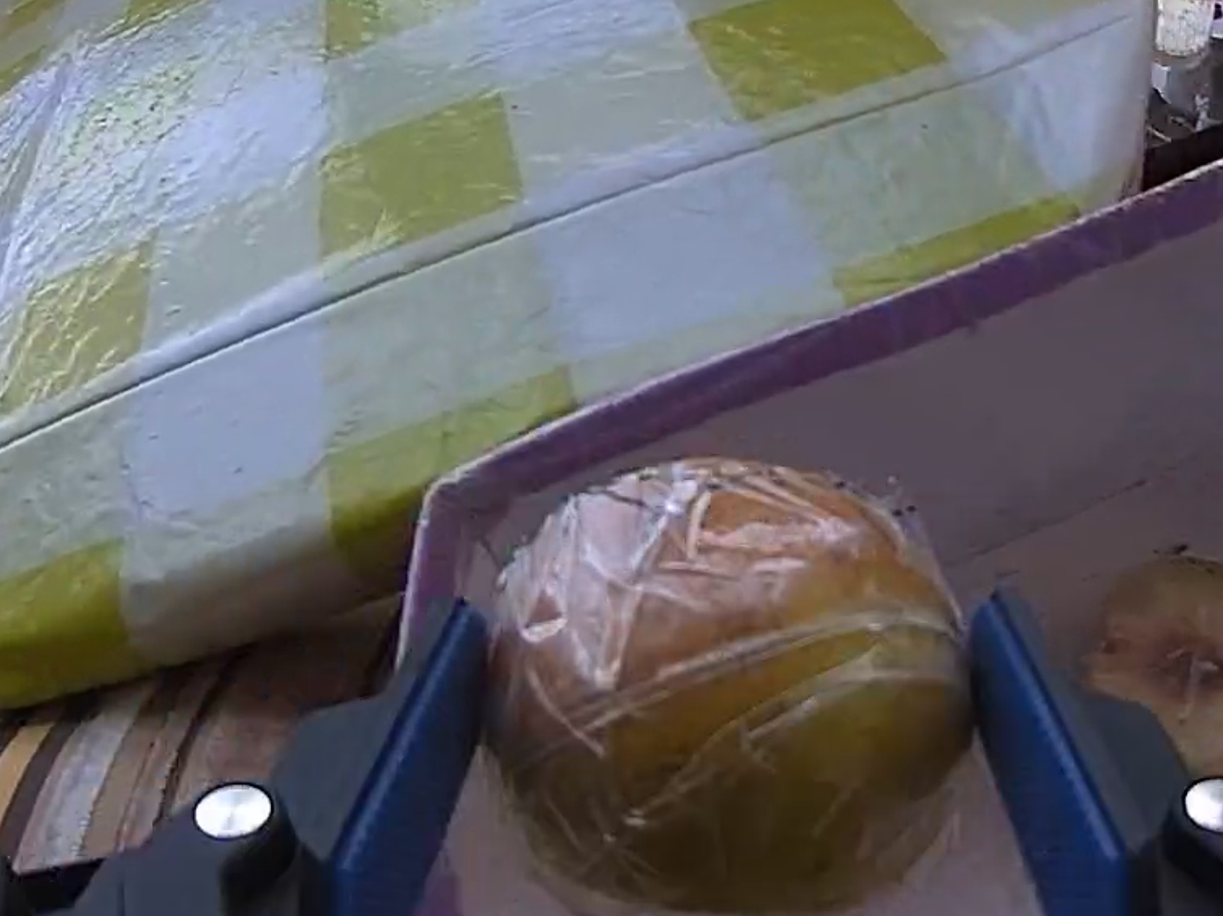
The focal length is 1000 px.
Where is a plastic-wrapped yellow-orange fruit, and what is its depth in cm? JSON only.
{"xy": [732, 701], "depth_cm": 9.5}
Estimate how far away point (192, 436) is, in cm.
20.8
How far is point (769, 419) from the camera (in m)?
0.198
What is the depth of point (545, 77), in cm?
27.0
